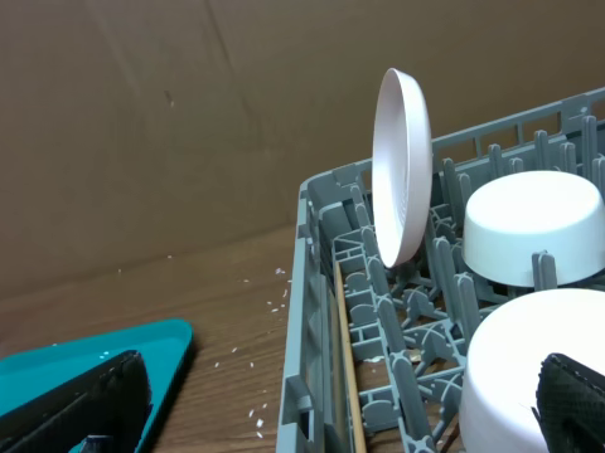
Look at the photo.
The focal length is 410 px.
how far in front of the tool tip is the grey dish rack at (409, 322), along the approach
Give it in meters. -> 0.217 meters forward.
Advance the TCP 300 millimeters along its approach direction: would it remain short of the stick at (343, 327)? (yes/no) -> No
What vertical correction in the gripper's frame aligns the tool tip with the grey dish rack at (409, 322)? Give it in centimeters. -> Move 15.4 centimeters down.
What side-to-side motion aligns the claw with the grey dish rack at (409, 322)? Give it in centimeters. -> Looks like 5.7 centimeters to the right.
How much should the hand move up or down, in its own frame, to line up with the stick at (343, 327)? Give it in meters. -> Go 0.160 meters down.
